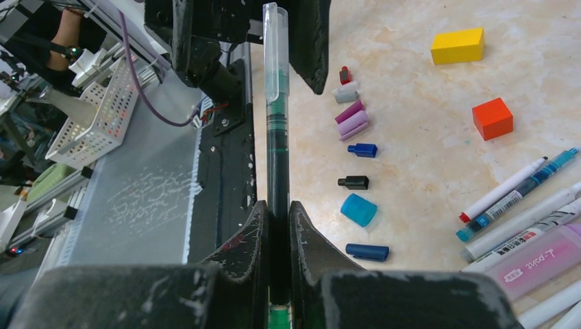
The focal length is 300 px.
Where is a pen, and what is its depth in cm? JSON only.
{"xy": [509, 184], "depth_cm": 24.8}
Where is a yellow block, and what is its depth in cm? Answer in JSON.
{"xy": [456, 46], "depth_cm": 32.9}
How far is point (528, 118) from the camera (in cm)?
27.4
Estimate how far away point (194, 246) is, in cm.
42.3
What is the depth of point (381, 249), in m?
0.28
